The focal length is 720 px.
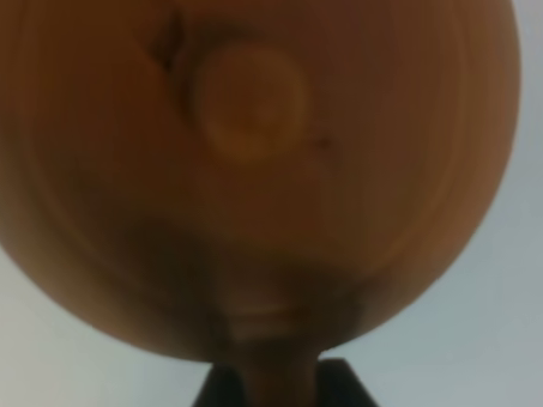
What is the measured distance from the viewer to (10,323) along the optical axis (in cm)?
29.1

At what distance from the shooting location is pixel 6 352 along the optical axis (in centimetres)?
29.9

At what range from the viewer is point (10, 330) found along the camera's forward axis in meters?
0.294

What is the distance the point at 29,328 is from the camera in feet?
0.994

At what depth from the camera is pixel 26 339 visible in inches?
12.06

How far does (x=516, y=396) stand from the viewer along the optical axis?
410 mm
